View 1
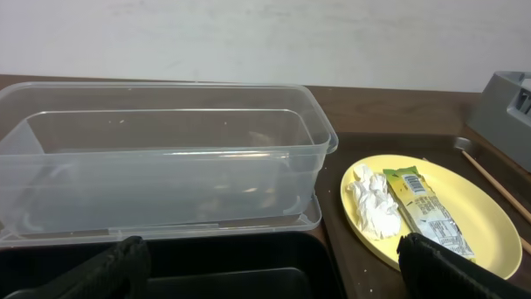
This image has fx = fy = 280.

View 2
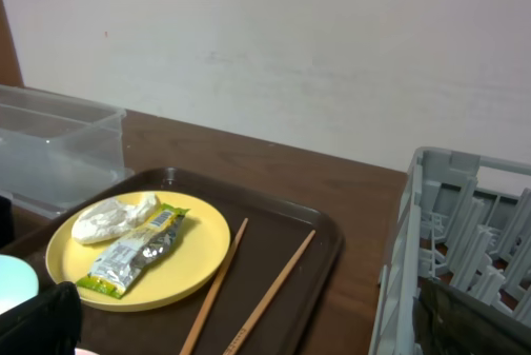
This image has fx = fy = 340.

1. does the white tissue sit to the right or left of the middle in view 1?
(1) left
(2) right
2
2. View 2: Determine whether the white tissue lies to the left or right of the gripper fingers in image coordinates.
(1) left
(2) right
1
